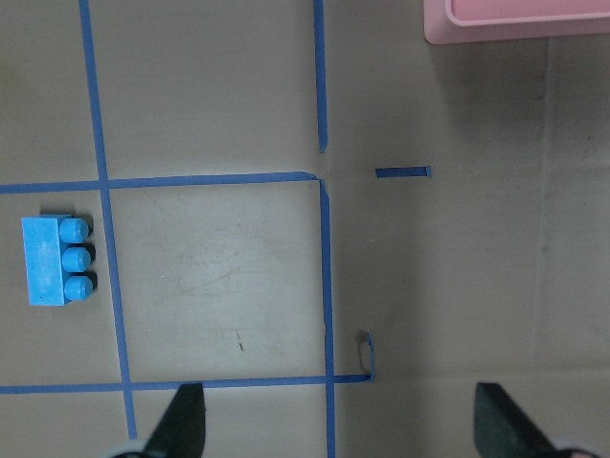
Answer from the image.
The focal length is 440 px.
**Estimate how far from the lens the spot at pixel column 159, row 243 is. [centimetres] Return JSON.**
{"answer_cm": 49.7}

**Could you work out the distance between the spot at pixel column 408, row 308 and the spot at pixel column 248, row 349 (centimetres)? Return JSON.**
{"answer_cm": 19.0}

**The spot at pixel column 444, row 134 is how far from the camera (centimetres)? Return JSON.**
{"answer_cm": 47.3}

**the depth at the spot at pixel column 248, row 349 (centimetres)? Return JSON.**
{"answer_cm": 51.6}

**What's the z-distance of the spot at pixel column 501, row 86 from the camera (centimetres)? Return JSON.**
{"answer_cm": 46.5}

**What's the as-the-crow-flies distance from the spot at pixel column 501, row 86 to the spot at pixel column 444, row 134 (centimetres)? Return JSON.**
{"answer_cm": 7.5}

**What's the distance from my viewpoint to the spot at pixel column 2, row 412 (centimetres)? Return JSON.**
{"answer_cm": 53.2}

